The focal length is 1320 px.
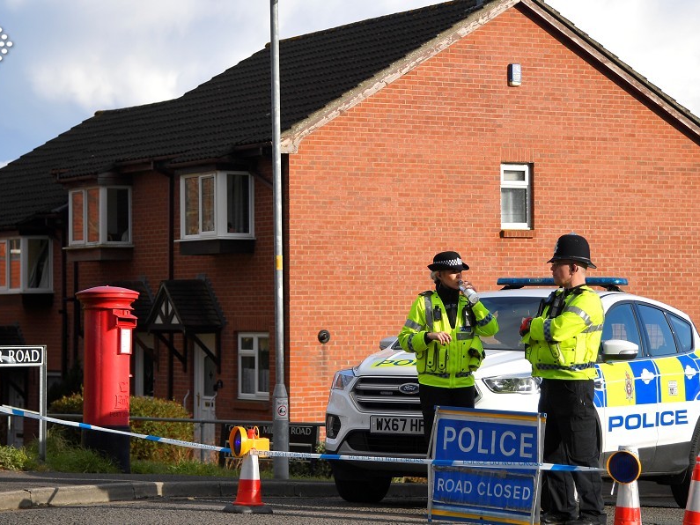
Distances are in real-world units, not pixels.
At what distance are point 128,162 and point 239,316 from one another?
15.1ft

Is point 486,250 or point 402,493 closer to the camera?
point 402,493

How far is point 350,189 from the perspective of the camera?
23909mm

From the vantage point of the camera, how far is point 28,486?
36.6ft

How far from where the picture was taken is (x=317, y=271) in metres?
23.6

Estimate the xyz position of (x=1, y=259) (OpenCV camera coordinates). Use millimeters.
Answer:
(-8757, -77, 33028)

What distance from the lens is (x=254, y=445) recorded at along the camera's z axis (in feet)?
33.9

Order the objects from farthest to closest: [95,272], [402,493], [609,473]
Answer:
1. [95,272]
2. [402,493]
3. [609,473]

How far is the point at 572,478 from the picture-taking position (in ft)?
30.7

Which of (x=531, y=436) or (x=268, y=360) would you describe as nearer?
(x=531, y=436)

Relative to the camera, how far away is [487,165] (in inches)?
991

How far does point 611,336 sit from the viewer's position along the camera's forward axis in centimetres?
1118

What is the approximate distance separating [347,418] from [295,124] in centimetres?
1286

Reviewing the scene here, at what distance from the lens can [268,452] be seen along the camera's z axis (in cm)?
1050

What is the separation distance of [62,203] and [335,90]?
376 inches

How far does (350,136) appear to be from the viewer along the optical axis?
2399cm

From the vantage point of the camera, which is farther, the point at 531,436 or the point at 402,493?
the point at 402,493

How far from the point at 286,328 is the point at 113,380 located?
32.2ft

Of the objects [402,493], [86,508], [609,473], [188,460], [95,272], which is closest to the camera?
[609,473]

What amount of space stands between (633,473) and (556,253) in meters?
1.77

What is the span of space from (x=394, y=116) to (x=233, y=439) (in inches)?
580

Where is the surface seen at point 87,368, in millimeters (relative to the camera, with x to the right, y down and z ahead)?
(-2748, 1111, 13788)

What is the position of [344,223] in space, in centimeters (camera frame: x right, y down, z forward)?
(-10, -71, 2386)
